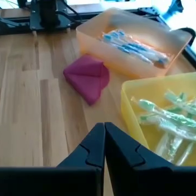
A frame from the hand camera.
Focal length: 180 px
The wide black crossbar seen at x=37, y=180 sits 0.034 m from the camera.
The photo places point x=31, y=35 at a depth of 0.538 m.
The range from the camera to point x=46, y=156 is 0.302 m.
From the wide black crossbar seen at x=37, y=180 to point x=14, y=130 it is 0.334 m.
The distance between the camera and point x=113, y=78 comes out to 0.441 m.
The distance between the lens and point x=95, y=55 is 0.469 m.
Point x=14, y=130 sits 0.329 m from the camera.
